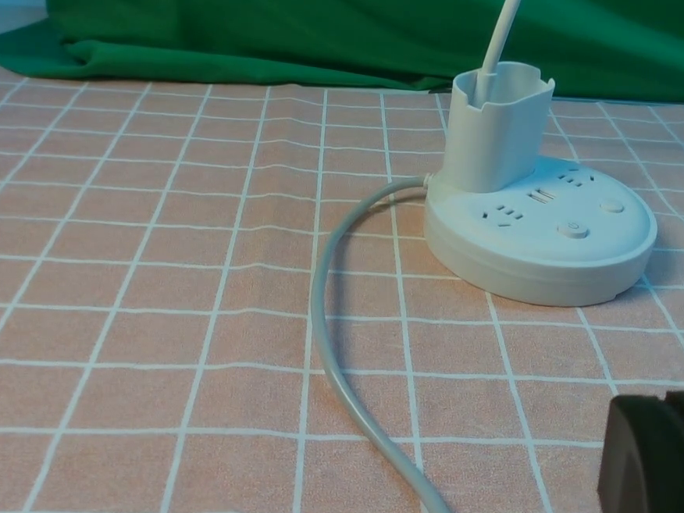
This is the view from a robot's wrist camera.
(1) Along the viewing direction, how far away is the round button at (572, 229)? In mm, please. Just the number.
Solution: 368
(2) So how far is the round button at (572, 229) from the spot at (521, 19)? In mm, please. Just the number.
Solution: 268
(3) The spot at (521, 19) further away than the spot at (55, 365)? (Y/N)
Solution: Y.
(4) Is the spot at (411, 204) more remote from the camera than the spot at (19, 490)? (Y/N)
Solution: Y.
